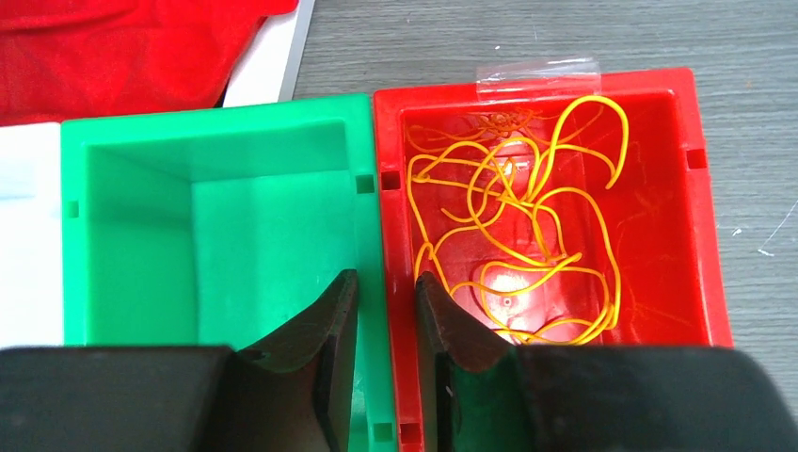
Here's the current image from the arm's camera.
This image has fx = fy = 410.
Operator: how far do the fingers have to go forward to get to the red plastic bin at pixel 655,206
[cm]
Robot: ~3.4 cm.
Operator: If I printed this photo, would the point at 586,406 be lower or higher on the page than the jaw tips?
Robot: Lower.
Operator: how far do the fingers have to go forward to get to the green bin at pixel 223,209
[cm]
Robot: ~7.3 cm.
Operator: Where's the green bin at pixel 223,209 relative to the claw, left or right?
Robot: Left.
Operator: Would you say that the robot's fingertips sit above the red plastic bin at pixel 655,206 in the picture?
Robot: No.
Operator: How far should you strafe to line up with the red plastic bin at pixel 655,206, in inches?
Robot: Right: 4.4 in.
